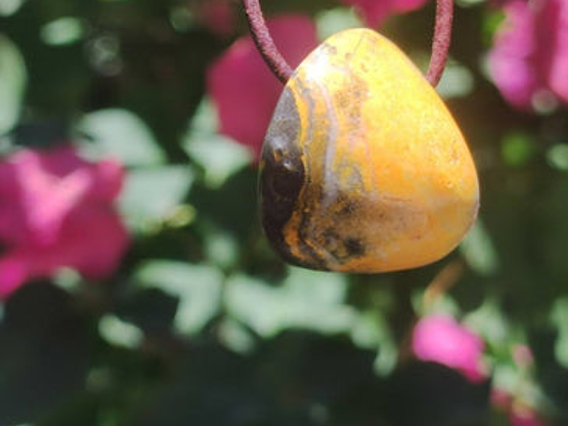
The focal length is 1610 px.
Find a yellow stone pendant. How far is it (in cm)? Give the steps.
Position in the image: (365, 163)
Edge pixels: (337, 35), (384, 269)
Size in pixels = sqrt((384 - 337)**2 + (269 - 35)**2) = 239 px
Actual size ~ 3.0 cm
Distance = focal length * actual size / size in pixels = 1610 * 3.0 / 239 = 20.2 cm
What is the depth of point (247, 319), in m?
0.321
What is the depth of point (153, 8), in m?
0.361
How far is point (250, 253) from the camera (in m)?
0.332
